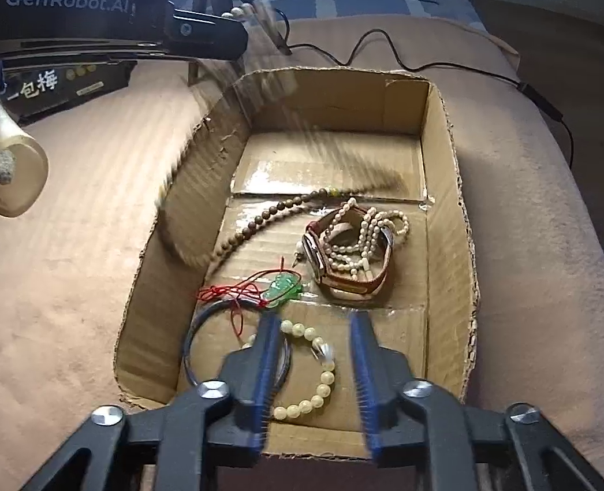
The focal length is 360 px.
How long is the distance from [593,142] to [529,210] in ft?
2.561

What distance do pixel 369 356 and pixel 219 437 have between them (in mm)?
44

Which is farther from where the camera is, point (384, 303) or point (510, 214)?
point (510, 214)

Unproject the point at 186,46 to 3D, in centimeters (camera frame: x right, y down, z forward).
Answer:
(-4.5, -7.4, 11.4)

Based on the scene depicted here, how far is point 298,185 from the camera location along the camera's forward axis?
0.275 meters

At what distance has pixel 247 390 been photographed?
78 mm

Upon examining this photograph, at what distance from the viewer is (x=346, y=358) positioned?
0.673ft

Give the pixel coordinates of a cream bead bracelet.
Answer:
[317,384]

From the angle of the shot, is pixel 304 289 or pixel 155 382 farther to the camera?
pixel 304 289

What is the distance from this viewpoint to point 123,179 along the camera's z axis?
1.052 ft

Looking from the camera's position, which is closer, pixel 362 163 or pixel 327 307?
pixel 327 307

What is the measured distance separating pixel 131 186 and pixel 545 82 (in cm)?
115.1

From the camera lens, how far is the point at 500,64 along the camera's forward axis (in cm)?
35.8

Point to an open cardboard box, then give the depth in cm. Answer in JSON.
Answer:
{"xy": [444, 170], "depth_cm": 21.5}

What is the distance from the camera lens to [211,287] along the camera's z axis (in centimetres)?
23.9

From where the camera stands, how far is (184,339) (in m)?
0.220

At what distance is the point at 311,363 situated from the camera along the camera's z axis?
0.206 metres

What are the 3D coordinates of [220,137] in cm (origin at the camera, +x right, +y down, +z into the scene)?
(-6.5, -8.6, 26.9)

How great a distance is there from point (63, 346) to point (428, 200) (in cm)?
31.2
